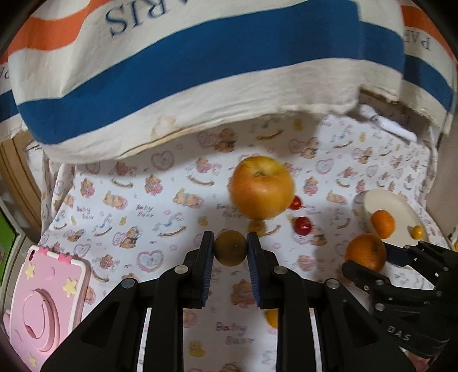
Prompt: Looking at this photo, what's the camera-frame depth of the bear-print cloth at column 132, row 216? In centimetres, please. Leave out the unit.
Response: 24.6

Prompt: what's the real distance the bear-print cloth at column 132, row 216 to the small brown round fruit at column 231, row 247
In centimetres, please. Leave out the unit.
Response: 20.5

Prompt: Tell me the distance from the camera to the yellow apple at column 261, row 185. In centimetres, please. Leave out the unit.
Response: 19.7

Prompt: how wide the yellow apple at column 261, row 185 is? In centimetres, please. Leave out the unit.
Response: 8.1

